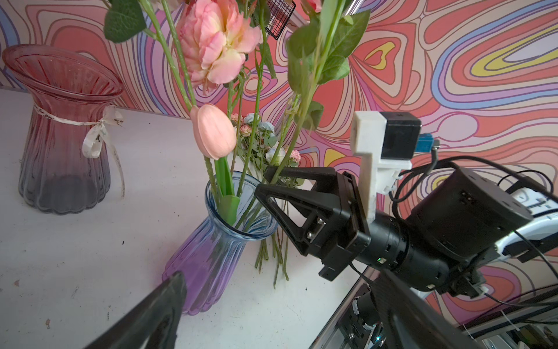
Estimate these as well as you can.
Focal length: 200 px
1. As a shutter curtain closes across the frame starting from the left, which is hidden last, the stem near (183, 61) or the reddish vase near (51, 160)?
The stem.
2. Starting a slow downward pan at the top of the picture, which would a viewer see before the other: the reddish vase near (51, 160) or the stem near (183, 61)?
The stem.
3. If I crop a thin strip at a time from the left side, which of the stem near (183, 61) or the reddish vase near (51, 160) stays in the picture longer?
The stem.
4. Dragging both straight at the camera, does the stem near (183, 61) reach it after the reddish vase near (51, 160)?
No.
